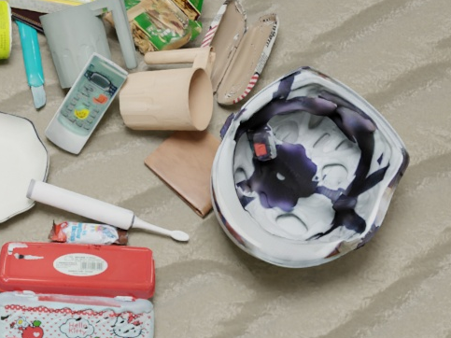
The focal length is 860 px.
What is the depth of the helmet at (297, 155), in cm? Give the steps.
Opposite edges: (309, 67), (309, 267)
True span parallel to the image plane ~ 25.7 cm
Span in pixels = 267 - 67 = 200 px
Distance = focal length * true span / span in pixels = 860 * 25.7 / 200 = 110.5 cm
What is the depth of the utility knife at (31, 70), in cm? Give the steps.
Opposite edges: (25, 23), (42, 108)
True span parallel to the image plane ~ 12.4 cm
Span in pixels = sqrt((42 - 25)**2 + (108 - 23)**2) = 87 px
Distance = focal length * true span / span in pixels = 860 * 12.4 / 87 = 122.6 cm
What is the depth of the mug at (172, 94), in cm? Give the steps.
Opposite edges: (119, 93), (213, 92)
True span parallel to the image plane ~ 12.8 cm
Span in pixels = sqrt((213 - 119)**2 + (93 - 92)**2) = 94 px
Distance = focal length * true span / span in pixels = 860 * 12.8 / 94 = 117.1 cm
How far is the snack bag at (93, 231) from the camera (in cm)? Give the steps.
Opposite edges: (50, 231), (127, 235)
True span parallel to the image plane ~ 10.1 cm
Span in pixels = sqrt((127 - 50)**2 + (235 - 231)**2) = 77 px
Distance = focal length * true span / span in pixels = 860 * 10.1 / 77 = 112.8 cm
